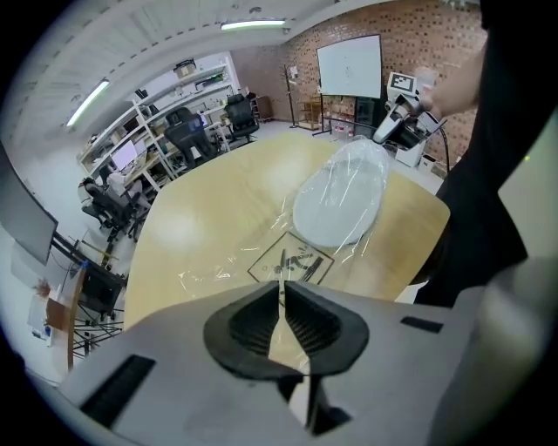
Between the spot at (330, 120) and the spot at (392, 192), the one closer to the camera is the spot at (392, 192).
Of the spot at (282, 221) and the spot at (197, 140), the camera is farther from the spot at (197, 140).
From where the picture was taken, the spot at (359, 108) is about 5ft away.
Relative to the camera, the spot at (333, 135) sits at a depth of 8ft.
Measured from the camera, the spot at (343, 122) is 6ft away.
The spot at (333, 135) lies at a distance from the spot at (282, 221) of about 10ft.
